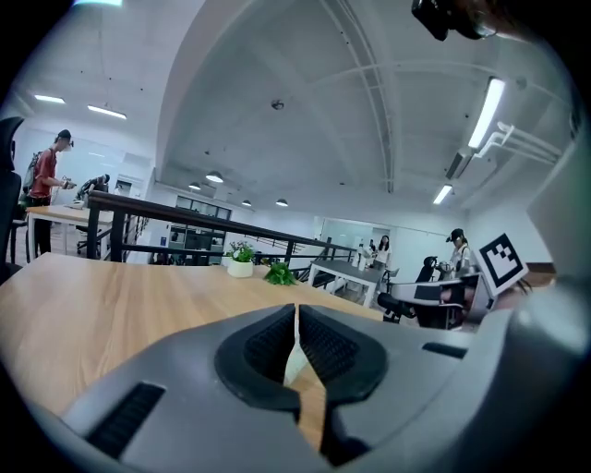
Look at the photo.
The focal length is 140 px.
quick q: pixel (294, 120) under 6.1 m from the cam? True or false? True.
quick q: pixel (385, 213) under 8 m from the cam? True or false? True.
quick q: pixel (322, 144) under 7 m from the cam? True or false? True.
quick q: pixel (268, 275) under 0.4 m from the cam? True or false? False.
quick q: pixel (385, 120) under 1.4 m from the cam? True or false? False.
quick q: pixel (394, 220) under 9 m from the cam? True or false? True.
